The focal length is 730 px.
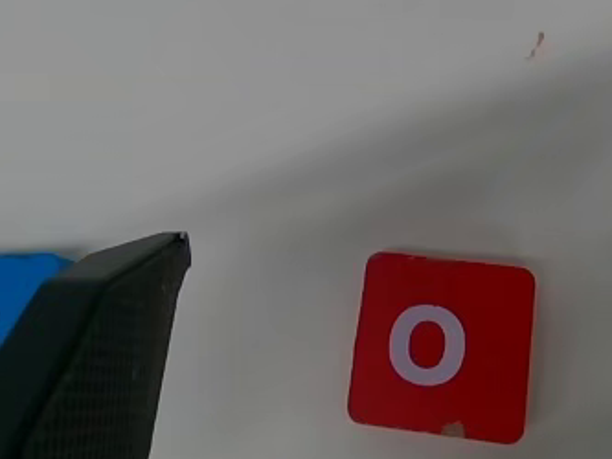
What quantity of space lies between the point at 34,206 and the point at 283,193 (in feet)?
0.185

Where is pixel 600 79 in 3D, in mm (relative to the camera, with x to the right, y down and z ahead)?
(56, -29, 133)

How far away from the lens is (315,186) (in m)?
0.140

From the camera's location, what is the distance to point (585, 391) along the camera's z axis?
0.381ft

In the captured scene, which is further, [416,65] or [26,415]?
[416,65]

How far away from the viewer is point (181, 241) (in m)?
0.101

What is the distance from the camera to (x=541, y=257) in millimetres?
125

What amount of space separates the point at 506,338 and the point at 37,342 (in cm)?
7.1

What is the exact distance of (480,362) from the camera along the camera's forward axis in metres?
0.113

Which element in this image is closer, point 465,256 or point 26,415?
point 26,415

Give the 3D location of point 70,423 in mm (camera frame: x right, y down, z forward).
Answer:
(-21, 17, 67)

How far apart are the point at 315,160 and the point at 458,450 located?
0.195 feet

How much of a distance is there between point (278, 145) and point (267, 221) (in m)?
0.016

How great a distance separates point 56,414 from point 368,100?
0.312ft

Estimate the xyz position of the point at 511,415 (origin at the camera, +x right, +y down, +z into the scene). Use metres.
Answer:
(0.032, 0.029, 0.110)

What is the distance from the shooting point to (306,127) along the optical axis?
144 mm

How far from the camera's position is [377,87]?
14.3cm

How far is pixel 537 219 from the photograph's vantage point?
128 millimetres

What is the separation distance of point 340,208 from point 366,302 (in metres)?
0.024

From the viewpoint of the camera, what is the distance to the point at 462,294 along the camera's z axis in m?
0.116
